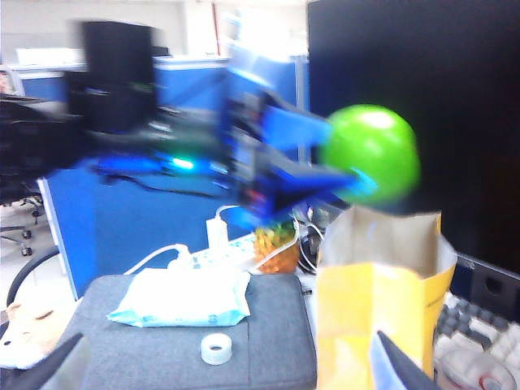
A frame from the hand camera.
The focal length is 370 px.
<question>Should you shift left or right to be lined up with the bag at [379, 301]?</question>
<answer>My answer: right.</answer>
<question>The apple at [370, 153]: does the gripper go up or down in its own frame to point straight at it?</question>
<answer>Go down.</answer>
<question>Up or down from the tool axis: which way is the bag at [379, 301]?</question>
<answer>The gripper should go down.</answer>
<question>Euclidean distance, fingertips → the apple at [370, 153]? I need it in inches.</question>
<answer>8.9 in from the fingertips.</answer>
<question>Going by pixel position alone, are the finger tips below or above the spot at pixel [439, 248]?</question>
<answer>The finger tips appear below the spot at pixel [439, 248] in the photo.</answer>
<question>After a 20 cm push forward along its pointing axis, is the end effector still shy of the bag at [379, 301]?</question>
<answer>No.</answer>
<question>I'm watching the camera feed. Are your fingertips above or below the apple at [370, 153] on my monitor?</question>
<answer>The fingertips appear below the apple at [370, 153] in the photo.</answer>
